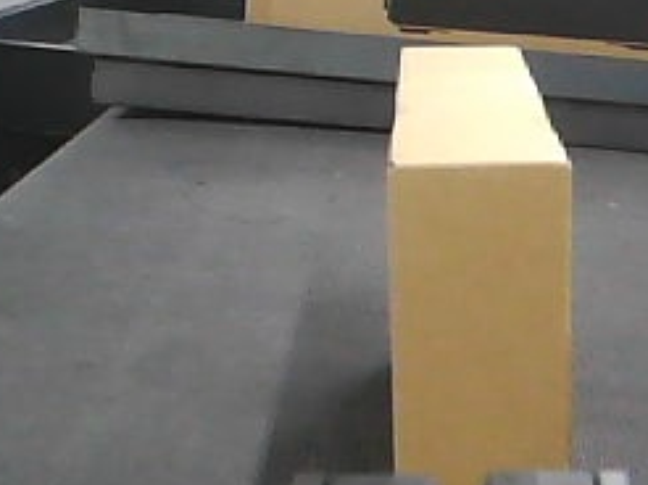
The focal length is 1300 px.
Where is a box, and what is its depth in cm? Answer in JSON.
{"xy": [480, 172], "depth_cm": 35.2}
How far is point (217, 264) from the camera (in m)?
0.73
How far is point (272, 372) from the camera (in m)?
0.59
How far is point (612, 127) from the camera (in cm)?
105.9
